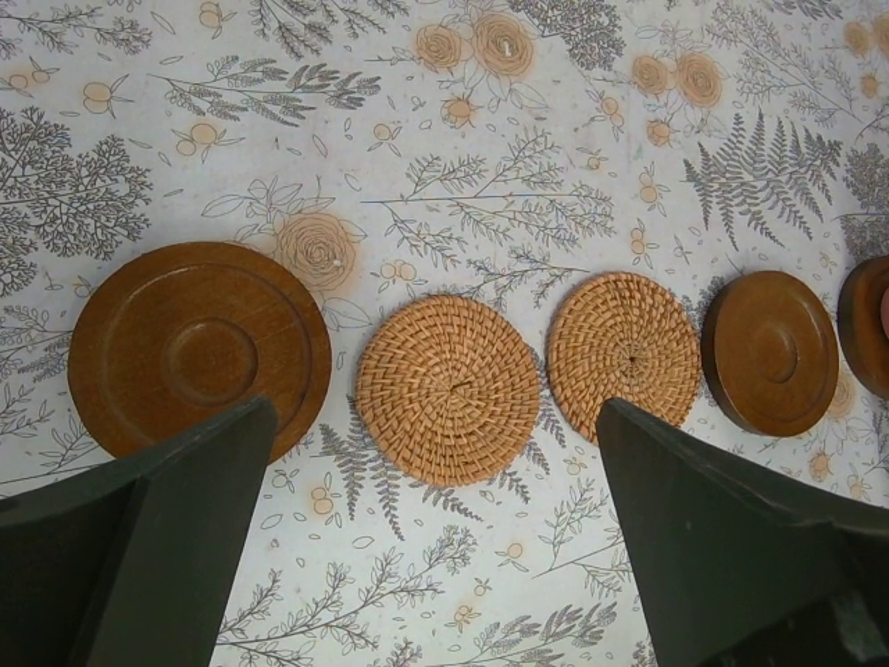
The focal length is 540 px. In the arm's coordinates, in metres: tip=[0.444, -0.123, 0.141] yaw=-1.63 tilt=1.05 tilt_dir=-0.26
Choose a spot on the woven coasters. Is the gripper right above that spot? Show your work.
Woven coasters: pixel (446, 364)
Spot straight below the gripper: (352, 412)
Error right in the picture ≈ 0.048 m
Error up in the picture ≈ 0.025 m
Picture right, in the arm's axes = (cos(yaw), sin(yaw)) = (cos(-1.63), sin(-1.63)) = (-0.059, -0.998)
Picture up, in the arm's axes = (-sin(yaw), cos(yaw)) = (0.998, -0.059)
Move = error right * picture right + error up * picture up = 0.048 * (-0.059, -0.998) + 0.025 * (0.998, -0.059) = (0.022, -0.049) m
Goal = tip + move = (0.444, -0.123) + (0.022, -0.049) = (0.466, -0.172) m
Length of the move = sqrt(0.022^2 + (-0.049)^2) = 0.054 m
Lined up (within 0.02 m)? 0.054 >= 0.02, so no
